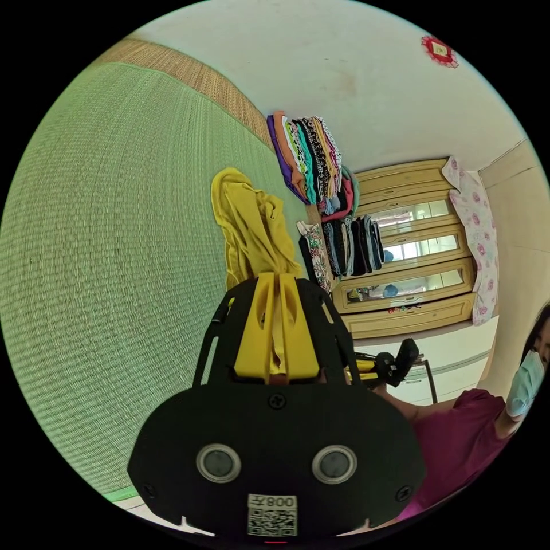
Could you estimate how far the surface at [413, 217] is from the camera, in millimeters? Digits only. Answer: 1479
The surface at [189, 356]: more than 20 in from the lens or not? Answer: no
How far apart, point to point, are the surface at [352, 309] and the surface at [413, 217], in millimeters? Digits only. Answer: 1457
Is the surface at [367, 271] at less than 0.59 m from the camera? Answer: no
